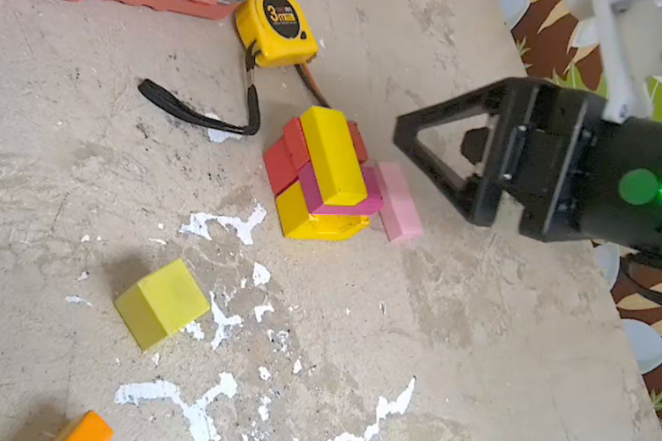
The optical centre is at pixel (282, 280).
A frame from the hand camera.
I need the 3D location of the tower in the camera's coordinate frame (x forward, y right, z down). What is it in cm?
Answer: (35.4, 2.4, -5.9)
